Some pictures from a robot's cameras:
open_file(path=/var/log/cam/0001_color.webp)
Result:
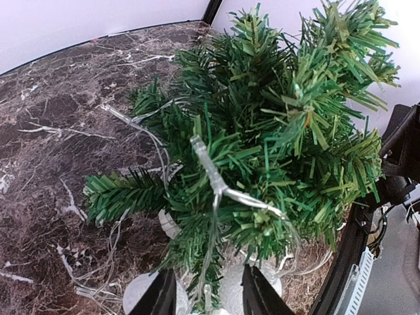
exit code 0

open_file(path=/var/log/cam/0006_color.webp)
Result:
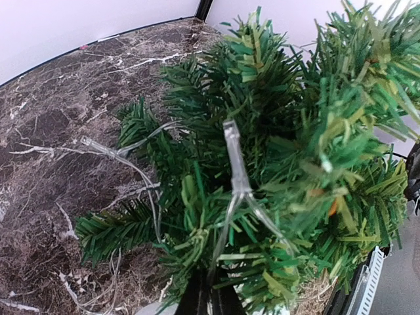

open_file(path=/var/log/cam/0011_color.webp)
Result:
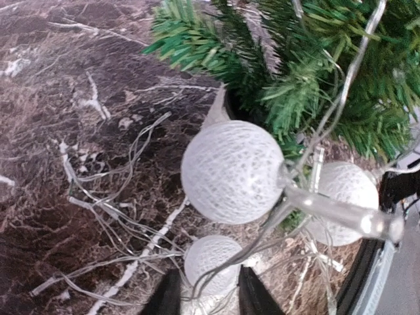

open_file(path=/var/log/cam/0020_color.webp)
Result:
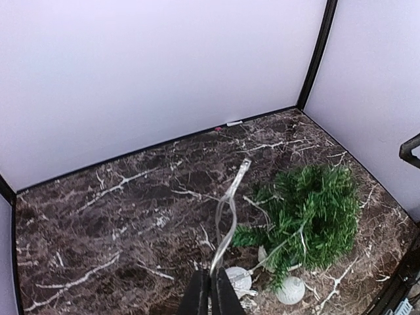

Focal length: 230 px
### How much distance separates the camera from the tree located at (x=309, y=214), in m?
It's 0.258m away.

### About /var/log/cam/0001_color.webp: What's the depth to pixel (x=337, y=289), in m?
Approximately 0.319m.

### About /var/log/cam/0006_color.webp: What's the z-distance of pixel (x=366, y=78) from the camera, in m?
About 0.070m from the camera.

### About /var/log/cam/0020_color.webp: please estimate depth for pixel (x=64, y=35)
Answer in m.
Looks like 0.375m.

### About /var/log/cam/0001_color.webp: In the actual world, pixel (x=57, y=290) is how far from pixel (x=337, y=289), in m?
Close to 0.448m.

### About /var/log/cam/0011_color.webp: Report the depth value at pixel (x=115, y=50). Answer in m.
Roughly 0.249m from the viewpoint.

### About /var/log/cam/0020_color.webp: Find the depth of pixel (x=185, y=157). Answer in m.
The camera is 0.666m from pixel (x=185, y=157).

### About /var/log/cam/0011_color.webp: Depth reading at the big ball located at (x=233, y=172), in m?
It's roughly 0.090m from the lens.

